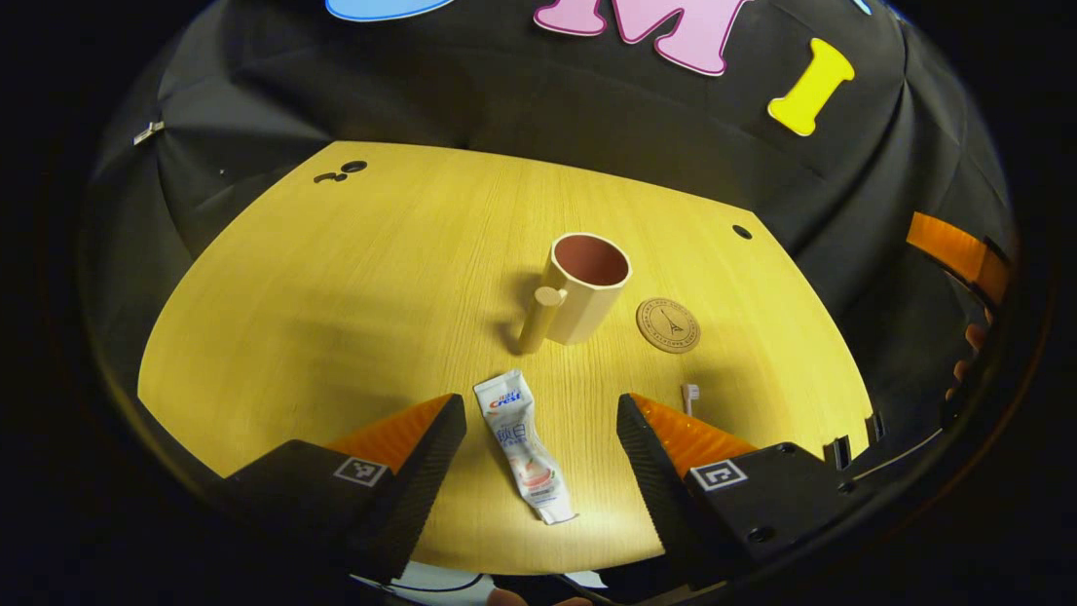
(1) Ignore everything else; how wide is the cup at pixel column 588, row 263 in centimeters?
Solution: Around 6.7 centimeters across.
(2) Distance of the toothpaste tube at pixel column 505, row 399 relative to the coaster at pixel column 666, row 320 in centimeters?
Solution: ~22.4 centimeters
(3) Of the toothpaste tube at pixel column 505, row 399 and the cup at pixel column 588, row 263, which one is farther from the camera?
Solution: The cup is further.
